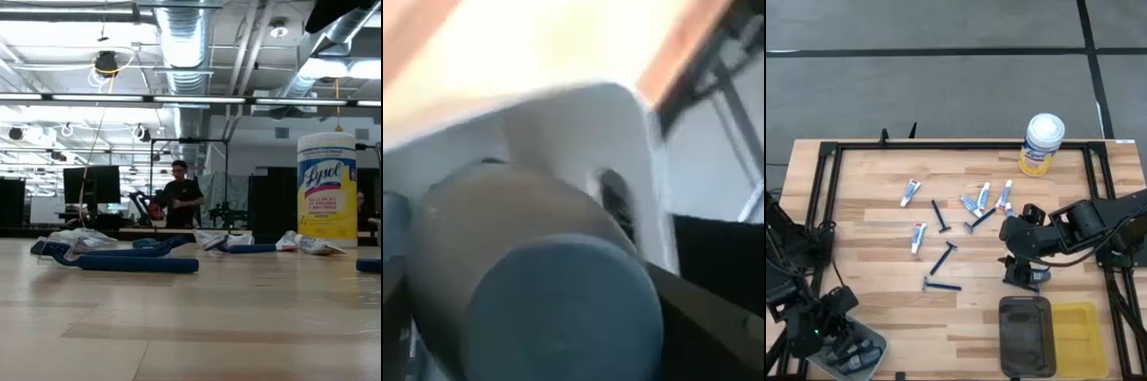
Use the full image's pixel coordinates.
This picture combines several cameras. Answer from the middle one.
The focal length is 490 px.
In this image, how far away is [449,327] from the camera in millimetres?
73

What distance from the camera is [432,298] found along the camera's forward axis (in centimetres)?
7.8

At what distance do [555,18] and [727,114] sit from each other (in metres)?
1.746

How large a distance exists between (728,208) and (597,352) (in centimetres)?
199.2

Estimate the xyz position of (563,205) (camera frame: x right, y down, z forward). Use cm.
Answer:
(-0.2, 0.2, 8.2)

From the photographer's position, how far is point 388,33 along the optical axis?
0.182 meters

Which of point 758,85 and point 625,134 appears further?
point 758,85

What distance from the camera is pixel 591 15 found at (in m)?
0.253

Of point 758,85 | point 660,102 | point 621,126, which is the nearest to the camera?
point 621,126

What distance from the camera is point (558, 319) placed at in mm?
73

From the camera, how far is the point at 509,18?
0.719ft

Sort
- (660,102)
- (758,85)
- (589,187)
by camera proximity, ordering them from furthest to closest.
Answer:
1. (758,85)
2. (660,102)
3. (589,187)

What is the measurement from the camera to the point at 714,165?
1.868 metres

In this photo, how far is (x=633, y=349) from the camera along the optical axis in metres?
0.077

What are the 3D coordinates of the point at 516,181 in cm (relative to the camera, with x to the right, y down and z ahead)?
(-1.1, -0.2, 9.0)

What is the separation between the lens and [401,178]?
0.627ft

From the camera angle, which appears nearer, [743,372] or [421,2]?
[743,372]

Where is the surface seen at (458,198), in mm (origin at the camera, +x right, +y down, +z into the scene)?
(-22, 1, 90)

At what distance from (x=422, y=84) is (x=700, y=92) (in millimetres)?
191

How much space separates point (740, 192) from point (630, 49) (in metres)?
1.846

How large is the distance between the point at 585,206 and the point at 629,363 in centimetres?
2.5

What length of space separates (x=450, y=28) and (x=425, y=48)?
0.015 metres

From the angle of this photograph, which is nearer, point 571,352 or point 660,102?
point 571,352
